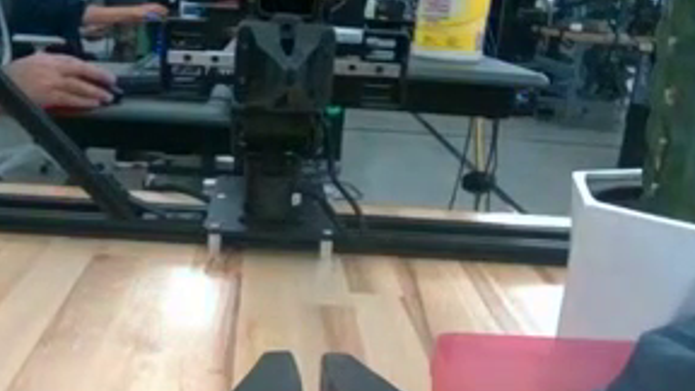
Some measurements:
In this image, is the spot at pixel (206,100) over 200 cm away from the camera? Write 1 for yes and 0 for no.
0
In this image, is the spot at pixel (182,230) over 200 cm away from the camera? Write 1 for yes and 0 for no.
0
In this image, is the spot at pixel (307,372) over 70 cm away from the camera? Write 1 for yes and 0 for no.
0
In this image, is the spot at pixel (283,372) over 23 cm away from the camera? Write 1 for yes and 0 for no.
0
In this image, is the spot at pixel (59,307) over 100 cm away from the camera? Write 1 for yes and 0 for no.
0
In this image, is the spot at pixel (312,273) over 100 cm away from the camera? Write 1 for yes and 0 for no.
0
